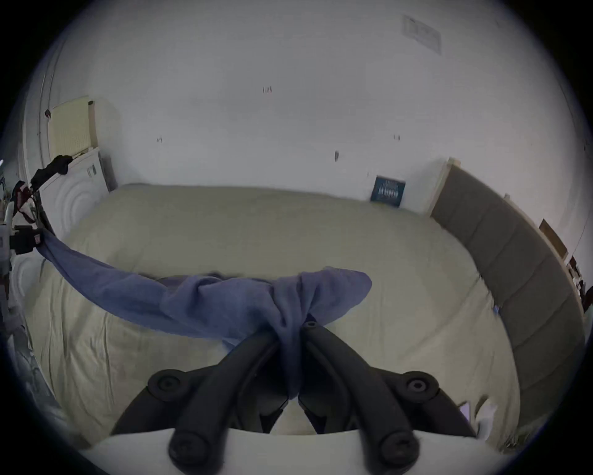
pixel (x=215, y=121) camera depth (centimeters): 65.2
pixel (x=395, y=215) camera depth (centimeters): 70.7
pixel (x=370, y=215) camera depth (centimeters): 68.5
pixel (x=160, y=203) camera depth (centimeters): 63.5
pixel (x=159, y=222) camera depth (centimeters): 52.3
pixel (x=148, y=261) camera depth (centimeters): 37.9
